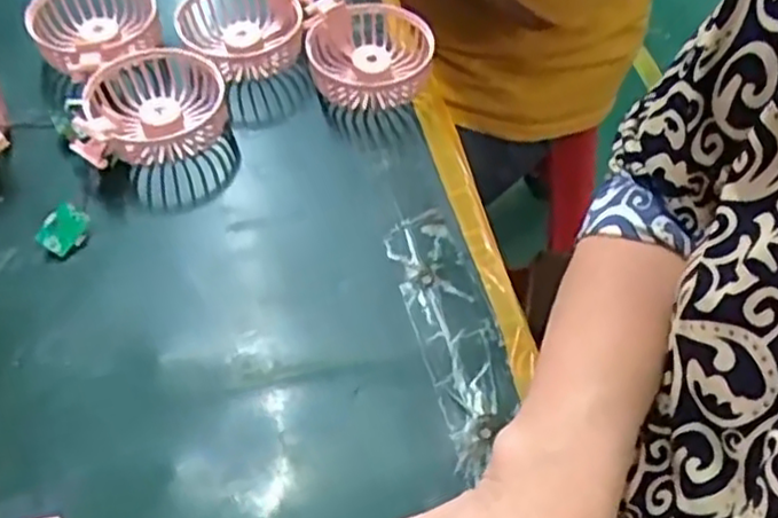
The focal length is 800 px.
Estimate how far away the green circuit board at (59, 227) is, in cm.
49.0
